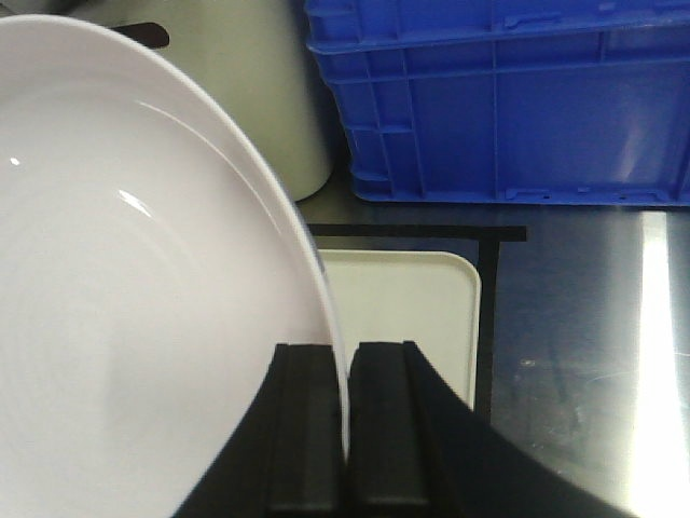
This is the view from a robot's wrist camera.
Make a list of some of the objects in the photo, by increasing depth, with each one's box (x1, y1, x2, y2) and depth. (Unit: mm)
- blue plastic crate: [307, 0, 690, 205]; 423 mm
- beige tray: [320, 249, 480, 406]; 426 mm

